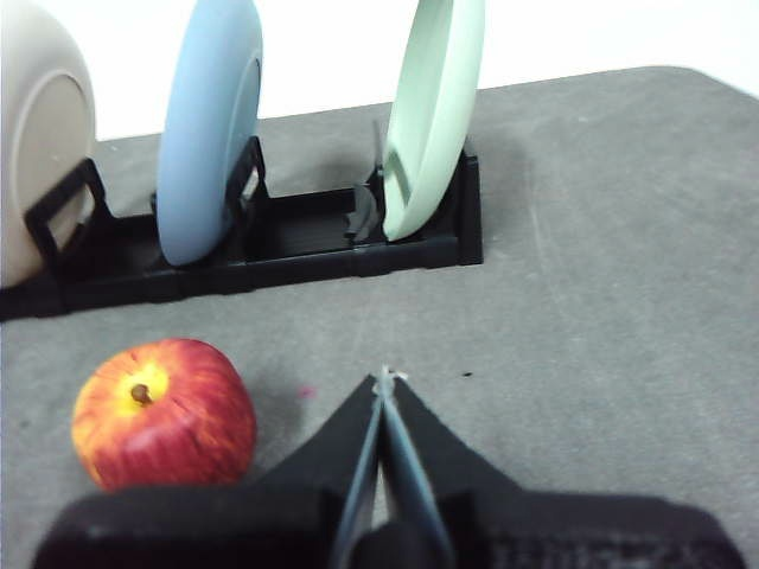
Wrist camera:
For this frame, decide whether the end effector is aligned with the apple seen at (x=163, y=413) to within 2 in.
no
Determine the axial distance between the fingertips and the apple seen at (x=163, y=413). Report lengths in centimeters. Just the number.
6.5
